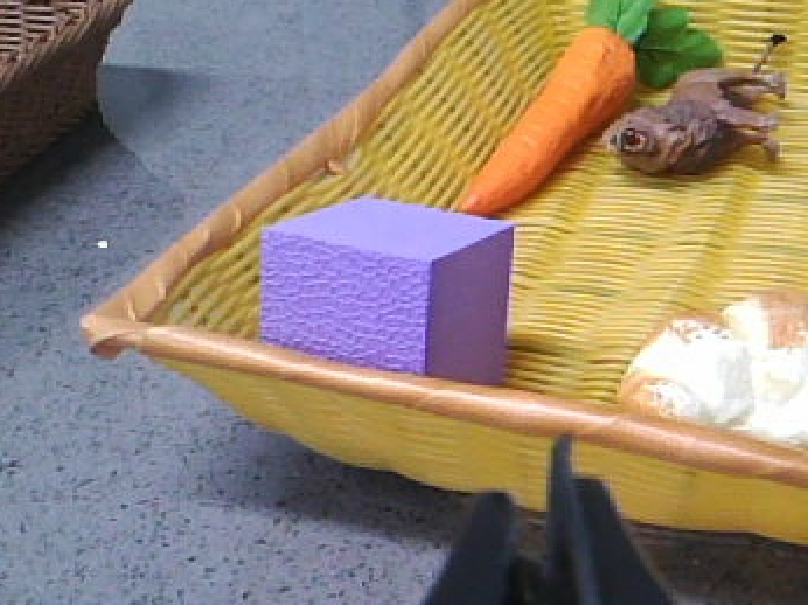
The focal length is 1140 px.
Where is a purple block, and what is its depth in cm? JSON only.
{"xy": [374, 281], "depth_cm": 33.8}
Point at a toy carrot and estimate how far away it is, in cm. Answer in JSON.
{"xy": [634, 40], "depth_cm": 57.5}
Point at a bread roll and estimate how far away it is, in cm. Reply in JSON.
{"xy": [778, 370], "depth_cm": 33.1}
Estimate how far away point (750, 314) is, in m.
0.347
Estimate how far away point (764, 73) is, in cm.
55.2
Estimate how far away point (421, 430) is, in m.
0.322
